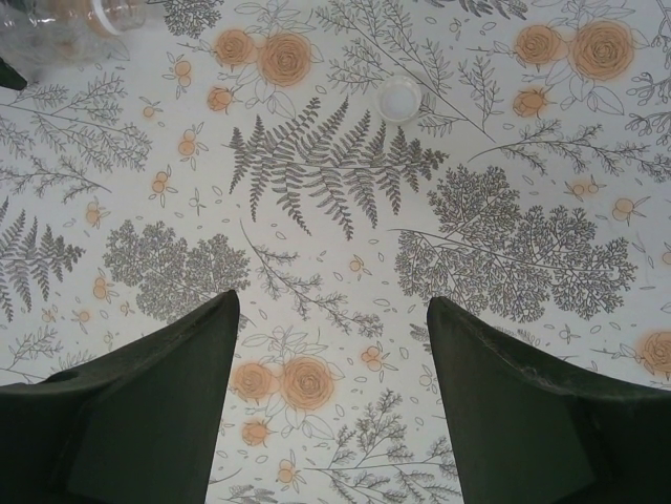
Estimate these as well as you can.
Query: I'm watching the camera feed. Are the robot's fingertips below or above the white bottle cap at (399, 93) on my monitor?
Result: In the picture, the robot's fingertips are below the white bottle cap at (399, 93).
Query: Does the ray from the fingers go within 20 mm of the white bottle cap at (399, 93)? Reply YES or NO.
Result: NO
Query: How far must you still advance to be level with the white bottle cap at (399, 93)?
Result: Around 182 mm to go.
